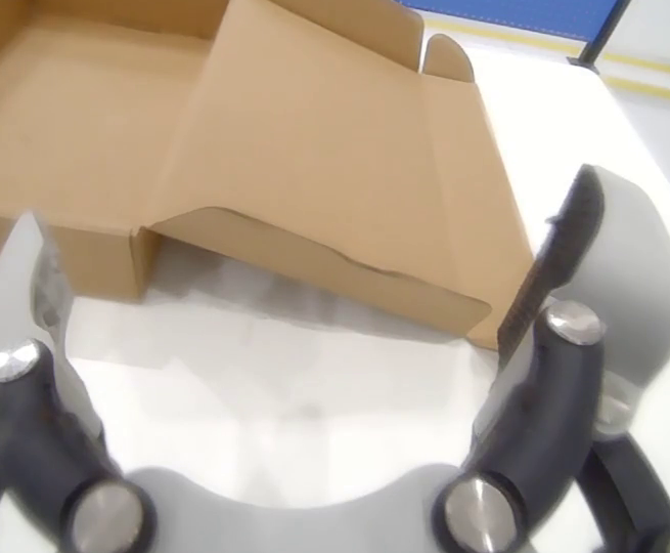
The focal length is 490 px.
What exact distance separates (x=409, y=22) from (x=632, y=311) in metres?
0.466

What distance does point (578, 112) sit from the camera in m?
0.523

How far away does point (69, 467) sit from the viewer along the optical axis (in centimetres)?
7.0

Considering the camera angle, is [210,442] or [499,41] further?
[499,41]

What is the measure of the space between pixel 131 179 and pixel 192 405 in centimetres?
17.4

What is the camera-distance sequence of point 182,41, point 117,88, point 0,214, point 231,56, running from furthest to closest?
point 182,41 > point 117,88 > point 231,56 > point 0,214

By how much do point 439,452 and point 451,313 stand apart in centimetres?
7.3

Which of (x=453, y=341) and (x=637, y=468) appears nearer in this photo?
(x=637, y=468)

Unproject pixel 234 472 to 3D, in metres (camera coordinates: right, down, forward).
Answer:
(-0.051, 0.096, 0.258)

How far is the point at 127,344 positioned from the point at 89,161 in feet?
0.507

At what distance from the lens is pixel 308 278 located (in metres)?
0.268

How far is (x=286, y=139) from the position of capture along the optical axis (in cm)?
33.1

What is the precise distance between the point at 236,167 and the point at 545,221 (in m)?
0.262

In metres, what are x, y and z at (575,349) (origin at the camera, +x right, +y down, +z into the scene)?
(0.035, 0.010, 0.075)

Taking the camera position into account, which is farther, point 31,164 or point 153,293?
point 31,164

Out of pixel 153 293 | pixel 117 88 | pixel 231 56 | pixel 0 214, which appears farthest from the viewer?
pixel 117 88

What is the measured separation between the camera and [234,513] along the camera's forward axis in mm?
66

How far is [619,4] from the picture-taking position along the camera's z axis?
7.138 ft

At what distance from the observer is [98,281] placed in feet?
0.907

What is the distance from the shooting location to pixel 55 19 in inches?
17.33

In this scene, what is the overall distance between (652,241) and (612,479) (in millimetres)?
38

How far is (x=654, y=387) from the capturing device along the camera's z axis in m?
0.337

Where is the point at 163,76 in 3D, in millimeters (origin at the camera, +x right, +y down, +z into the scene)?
(-161, -182, 421)
